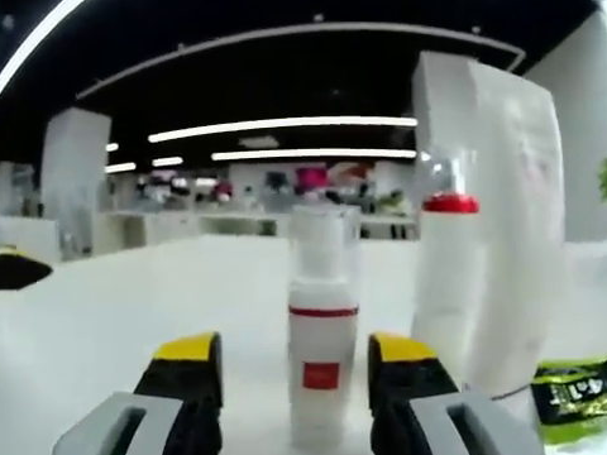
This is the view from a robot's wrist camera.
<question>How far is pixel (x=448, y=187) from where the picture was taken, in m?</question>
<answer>0.169 m</answer>
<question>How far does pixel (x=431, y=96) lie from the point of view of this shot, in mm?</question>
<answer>2256 mm</answer>
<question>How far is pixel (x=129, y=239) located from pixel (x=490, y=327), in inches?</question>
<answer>152.1 in</answer>
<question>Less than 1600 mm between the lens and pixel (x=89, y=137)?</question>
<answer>nope</answer>
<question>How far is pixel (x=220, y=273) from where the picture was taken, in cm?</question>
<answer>47.7 cm</answer>
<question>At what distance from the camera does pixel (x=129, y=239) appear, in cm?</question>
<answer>309.4 cm</answer>
